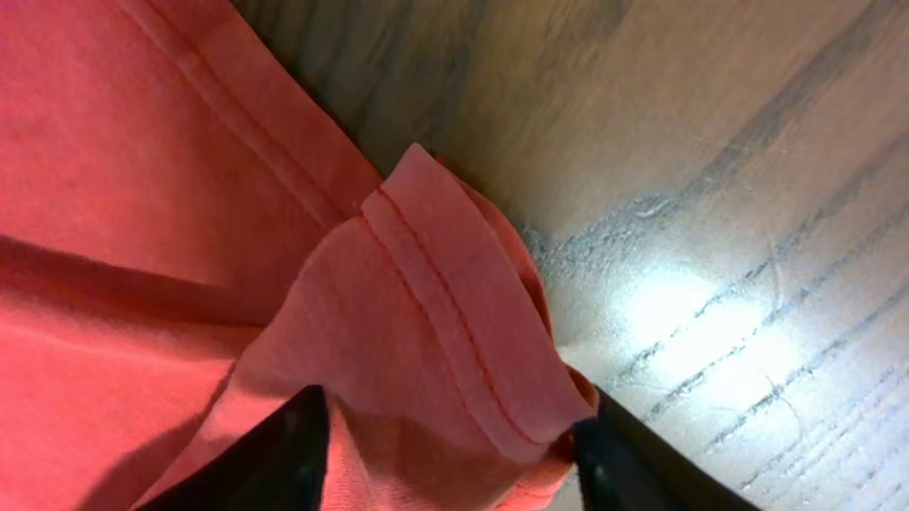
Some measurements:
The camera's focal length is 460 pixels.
In the gripper's forward direction, the gap from the tips to the red fabric at x=225, y=276 measures 3.1 cm.
Relative to my fingers, the red fabric at x=225, y=276 is on my left.
Pointing the TCP at the red fabric at x=225, y=276 means moving it in the image up.
